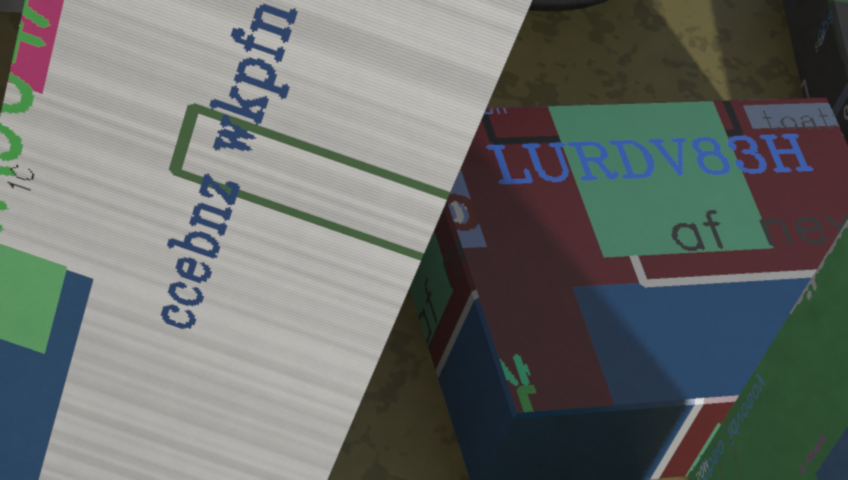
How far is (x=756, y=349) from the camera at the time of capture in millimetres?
514

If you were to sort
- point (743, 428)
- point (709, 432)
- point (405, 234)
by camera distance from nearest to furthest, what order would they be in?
point (405, 234)
point (743, 428)
point (709, 432)

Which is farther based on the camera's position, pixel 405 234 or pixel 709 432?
pixel 709 432

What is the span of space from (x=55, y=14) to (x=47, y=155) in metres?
0.025

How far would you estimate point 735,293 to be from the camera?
0.521m

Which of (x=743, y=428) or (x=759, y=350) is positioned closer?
(x=743, y=428)

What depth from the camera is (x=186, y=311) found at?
342 millimetres

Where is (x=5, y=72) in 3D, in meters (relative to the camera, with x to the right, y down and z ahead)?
(-0.087, -0.035, 0.545)

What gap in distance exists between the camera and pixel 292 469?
36.2 centimetres

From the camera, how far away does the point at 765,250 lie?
531mm

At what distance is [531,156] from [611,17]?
0.275 feet

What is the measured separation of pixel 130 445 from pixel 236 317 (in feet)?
0.118

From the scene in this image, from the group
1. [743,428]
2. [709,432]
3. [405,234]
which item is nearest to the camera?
[405,234]

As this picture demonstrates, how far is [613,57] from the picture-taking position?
1.953ft

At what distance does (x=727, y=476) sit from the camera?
39.1cm

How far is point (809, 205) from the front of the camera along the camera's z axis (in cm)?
54.2

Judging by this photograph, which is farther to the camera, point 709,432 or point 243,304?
point 709,432

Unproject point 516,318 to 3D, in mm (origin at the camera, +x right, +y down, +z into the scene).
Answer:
(18, 15, 502)

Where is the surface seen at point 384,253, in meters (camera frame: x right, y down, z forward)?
(-0.005, 0.002, 0.325)

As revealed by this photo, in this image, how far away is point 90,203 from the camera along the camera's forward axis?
33.0 centimetres

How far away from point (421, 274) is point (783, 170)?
8.1 centimetres

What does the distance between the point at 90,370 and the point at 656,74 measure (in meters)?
0.265

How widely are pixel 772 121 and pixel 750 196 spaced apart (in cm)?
2.3
